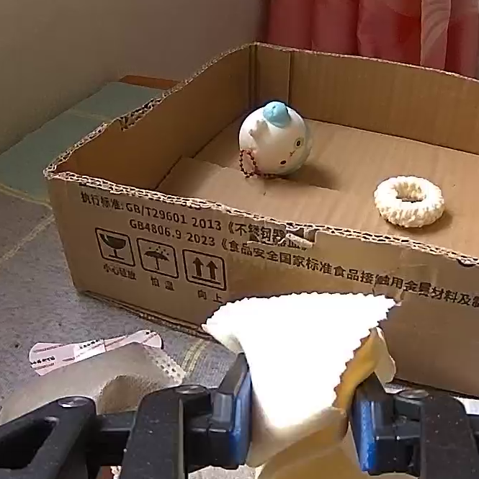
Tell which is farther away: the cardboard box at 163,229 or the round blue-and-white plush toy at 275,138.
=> The round blue-and-white plush toy
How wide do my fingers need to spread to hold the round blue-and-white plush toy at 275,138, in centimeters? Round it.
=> 5 centimeters
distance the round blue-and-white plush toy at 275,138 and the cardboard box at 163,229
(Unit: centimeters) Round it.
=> 12 centimeters
